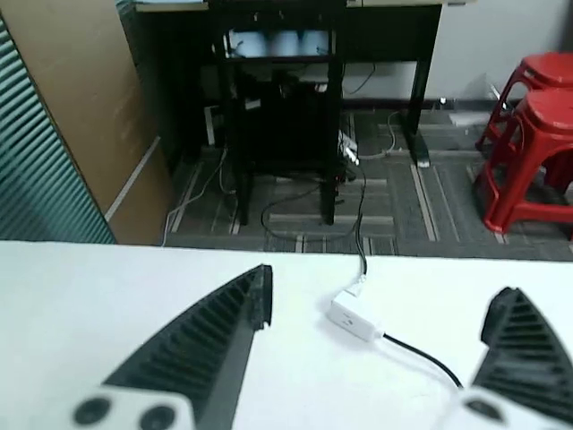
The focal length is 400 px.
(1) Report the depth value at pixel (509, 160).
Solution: 1451mm
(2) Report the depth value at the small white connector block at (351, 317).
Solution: 381mm
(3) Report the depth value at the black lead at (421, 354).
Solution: 368mm
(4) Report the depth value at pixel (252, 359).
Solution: 382mm
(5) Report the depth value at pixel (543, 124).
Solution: 1196mm
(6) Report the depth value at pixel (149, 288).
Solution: 449mm
